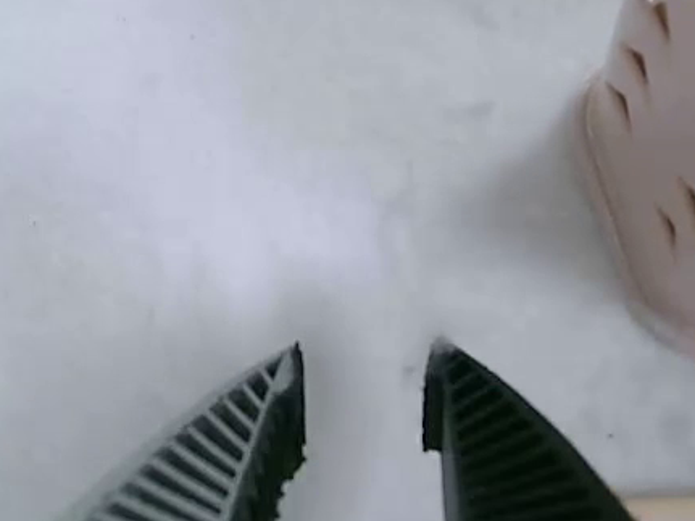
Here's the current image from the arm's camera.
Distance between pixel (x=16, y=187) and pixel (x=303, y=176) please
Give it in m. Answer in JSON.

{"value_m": 0.080}

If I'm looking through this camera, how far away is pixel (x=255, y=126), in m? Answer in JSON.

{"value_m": 0.193}

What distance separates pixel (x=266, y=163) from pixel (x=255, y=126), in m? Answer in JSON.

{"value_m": 0.011}

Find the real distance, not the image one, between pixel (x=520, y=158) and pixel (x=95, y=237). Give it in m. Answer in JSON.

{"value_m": 0.112}

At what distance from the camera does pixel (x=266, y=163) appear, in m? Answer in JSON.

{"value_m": 0.191}

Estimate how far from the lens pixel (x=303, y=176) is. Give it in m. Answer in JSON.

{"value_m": 0.191}

